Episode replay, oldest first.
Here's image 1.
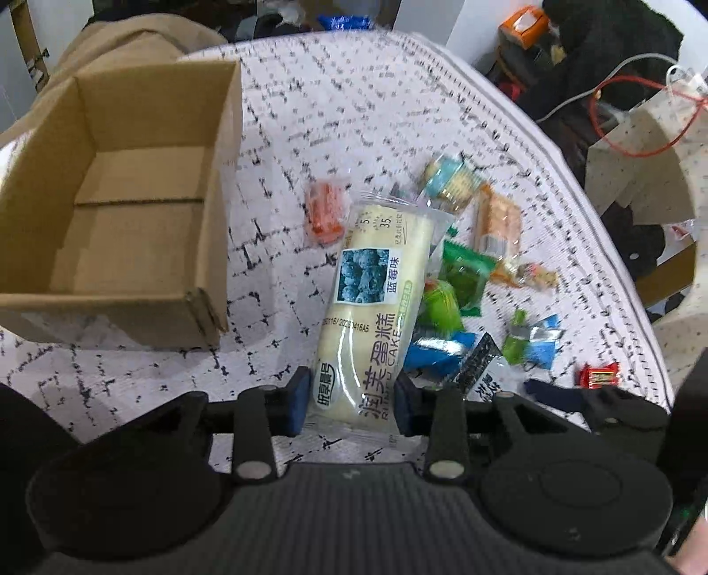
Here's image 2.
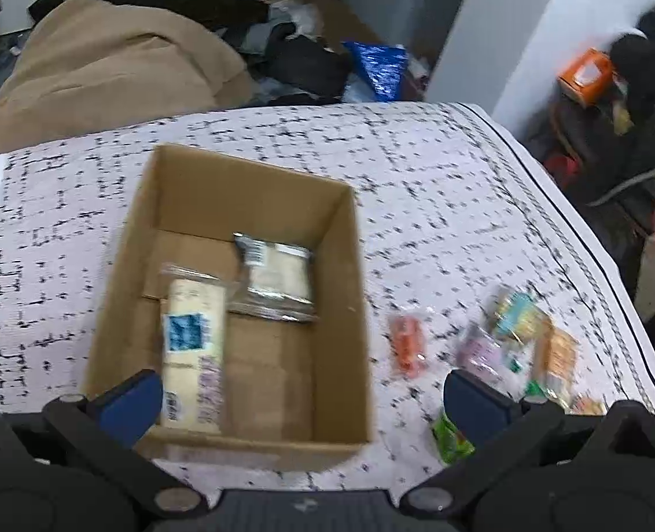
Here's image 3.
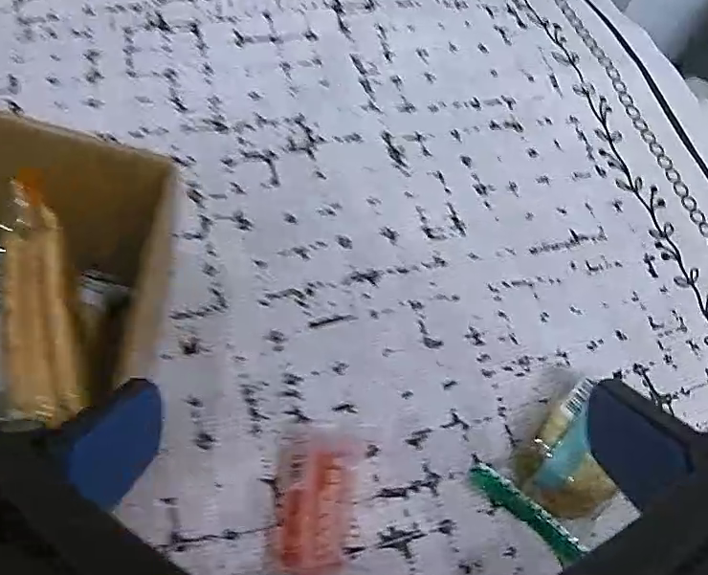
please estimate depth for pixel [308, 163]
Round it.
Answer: 36 cm
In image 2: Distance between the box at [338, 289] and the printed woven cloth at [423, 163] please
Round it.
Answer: 27 cm
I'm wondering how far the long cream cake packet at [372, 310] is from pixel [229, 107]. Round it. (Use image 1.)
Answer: 15 cm
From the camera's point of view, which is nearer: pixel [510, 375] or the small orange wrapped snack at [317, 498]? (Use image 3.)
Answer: the small orange wrapped snack at [317, 498]
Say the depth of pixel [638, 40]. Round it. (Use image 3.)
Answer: 48 cm
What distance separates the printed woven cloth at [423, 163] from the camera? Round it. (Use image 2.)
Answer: 51 cm
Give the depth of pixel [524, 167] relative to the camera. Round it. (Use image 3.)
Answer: 39 cm
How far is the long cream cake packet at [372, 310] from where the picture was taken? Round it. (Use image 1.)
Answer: 14 cm
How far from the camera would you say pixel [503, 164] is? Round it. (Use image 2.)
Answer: 55 cm
